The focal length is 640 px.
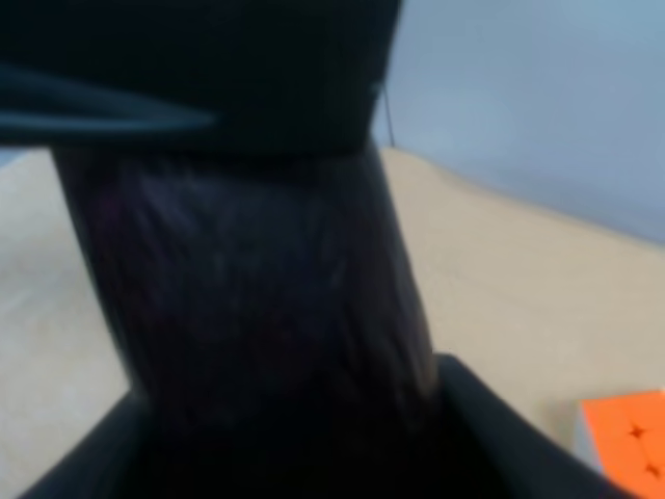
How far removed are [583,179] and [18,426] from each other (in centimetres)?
45.6

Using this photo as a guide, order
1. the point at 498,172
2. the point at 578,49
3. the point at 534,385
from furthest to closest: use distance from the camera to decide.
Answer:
the point at 498,172 → the point at 578,49 → the point at 534,385

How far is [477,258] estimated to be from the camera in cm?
47.6

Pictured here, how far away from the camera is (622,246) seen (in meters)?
0.469

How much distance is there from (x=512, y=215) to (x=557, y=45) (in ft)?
0.424

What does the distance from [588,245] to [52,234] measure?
44.9cm

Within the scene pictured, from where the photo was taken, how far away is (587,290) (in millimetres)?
437

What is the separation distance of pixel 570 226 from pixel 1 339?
1.442 ft

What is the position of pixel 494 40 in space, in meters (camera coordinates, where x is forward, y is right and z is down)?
(0.506, 0.122, -0.175)

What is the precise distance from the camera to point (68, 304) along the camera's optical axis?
0.497 metres

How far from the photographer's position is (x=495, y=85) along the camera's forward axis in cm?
53.2

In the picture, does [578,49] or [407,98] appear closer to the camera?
[578,49]

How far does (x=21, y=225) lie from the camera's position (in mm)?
590

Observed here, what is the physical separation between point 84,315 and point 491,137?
36.7 cm

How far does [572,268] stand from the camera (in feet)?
1.492

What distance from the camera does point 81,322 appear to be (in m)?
0.480

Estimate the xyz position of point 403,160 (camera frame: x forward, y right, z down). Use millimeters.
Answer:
(589, 60, -94)

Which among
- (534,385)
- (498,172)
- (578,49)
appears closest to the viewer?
(534,385)

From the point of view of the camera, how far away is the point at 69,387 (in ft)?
1.430

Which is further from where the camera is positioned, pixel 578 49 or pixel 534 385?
pixel 578 49

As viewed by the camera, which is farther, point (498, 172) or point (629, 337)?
point (498, 172)

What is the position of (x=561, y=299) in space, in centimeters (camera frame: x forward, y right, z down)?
(43.4, 15.1, 2.5)

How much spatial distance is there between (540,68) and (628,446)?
0.995 feet
